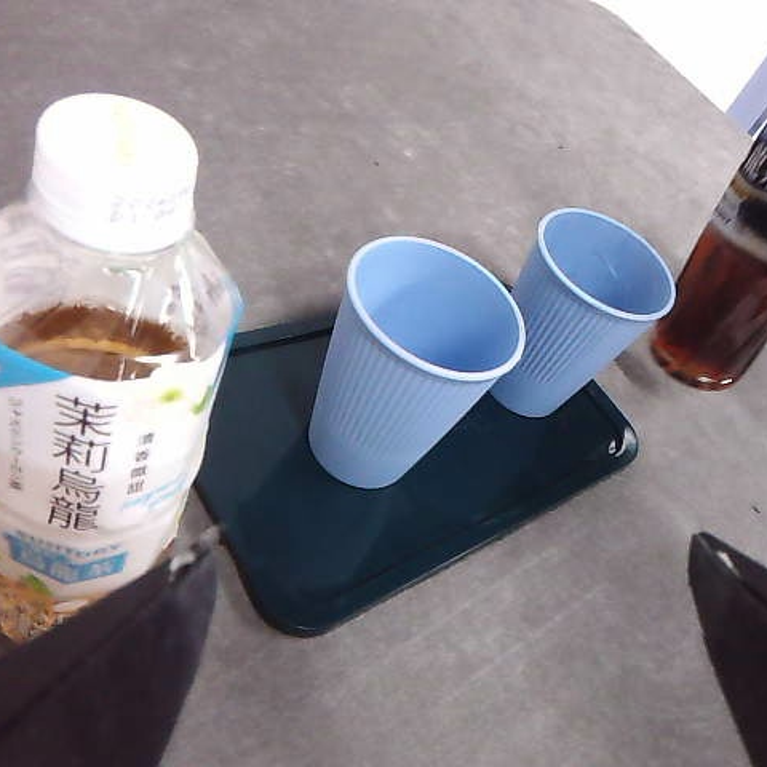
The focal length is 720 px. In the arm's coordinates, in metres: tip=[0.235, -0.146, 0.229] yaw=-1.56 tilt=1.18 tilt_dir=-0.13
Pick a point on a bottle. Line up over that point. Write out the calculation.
Bottle: at (96, 307)
Where the gripper would land: below the picture
Error right in the picture ≈ -0.077 m
Error up in the picture ≈ 0.058 m
Picture right, in the arm's axes = (cos(yaw), sin(yaw)) = (cos(-1.56), sin(-1.56)) = (0.011, -1.000)
Picture up, in the arm's axes = (-sin(yaw), cos(yaw)) = (1.000, 0.011)
Move = error right × picture right + error up × picture up = -0.077 × (0.011, -1.000) + 0.058 × (1.000, 0.011) = (0.057, 0.078) m
Target = tip + move = (0.235, -0.146) + (0.057, 0.078) = (0.292, -0.068) m
Length of the move = √(0.057² + 0.078²) = 0.097 m
Lined up before moving (within 0.02 m)? 0.097 ≥ 0.02, so no
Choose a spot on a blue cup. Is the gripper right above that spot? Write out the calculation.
Blue cup: at (430, 328)
Where the gripper would land: below the picture
Error right in the picture ≈ 0.030 m
Error up in the picture ≈ 0.216 m
Picture right, in the arm's axes = (cos(yaw), sin(yaw)) = (cos(-1.56), sin(-1.56)) = (0.011, -1.000)
Picture up, in the arm's axes = (-sin(yaw), cos(yaw)) = (1.000, 0.011)
Move = error right × picture right + error up × picture up = 0.030 × (0.011, -1.000) + 0.216 × (1.000, 0.011) = (0.216, -0.028) m
Target = tip + move = (0.235, -0.146) + (0.216, -0.028) = (0.451, -0.174) m
Length of the move = √(0.216² + (-0.028)²) = 0.218 m
Lined up (within 0.02 m)? 0.218 ≥ 0.02, so no
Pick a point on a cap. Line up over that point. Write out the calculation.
Cap: at (114, 171)
Where the gripper would land: below the picture
Error right in the picture ≈ -0.076 m
Error up in the picture ≈ 0.063 m
Picture right, in the arm's axes = (cos(yaw), sin(yaw)) = (cos(-1.56), sin(-1.56)) = (0.011, -1.000)
Picture up, in the arm's axes = (-sin(yaw), cos(yaw)) = (1.000, 0.011)
Move = error right × picture right + error up × picture up = -0.076 × (0.011, -1.000) + 0.063 × (1.000, 0.011) = (0.062, 0.077) m
Target = tip + move = (0.235, -0.146) + (0.062, 0.077) = (0.297, -0.069) m
Length of the move = √(0.062² + 0.077²) = 0.099 m
Lined up before moving (within 0.02 m)? 0.099 ≥ 0.02, so no
